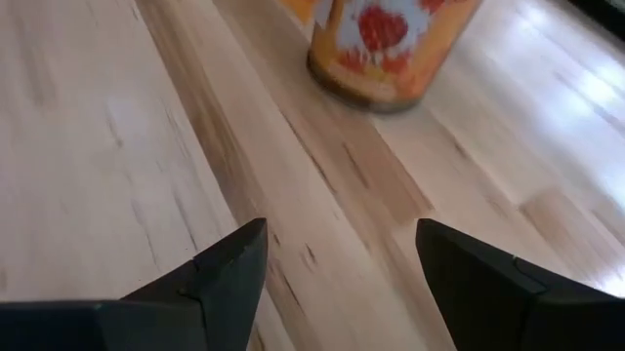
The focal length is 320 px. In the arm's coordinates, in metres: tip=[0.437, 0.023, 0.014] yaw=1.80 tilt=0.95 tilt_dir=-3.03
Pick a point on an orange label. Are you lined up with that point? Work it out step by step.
Orange label: pixel (383, 40)
Going straight down, the gripper lands at: (335, 253)
Gap right in the image ≈ 0.015 m
Gap up in the image ≈ 0.084 m
Image right, in the arm's axes = (cos(yaw), sin(yaw)) = (cos(1.80), sin(1.80)) = (-0.227, 0.974)
Image up, in the arm's axes = (-sin(yaw), cos(yaw)) = (-0.974, -0.227)
Move = gap right × image right + gap up × image up = 0.015 × (-0.227, 0.974) + 0.084 × (-0.974, -0.227) = (-0.085, -0.004) m
New position = tip + move = (0.437, 0.023) + (-0.085, -0.004) = (0.352, 0.019) m
Length of the move = √((-0.085)² + (-0.004)²) = 0.085 m
Lined up (within 0.02 m)? 0.085 ≥ 0.02, so no
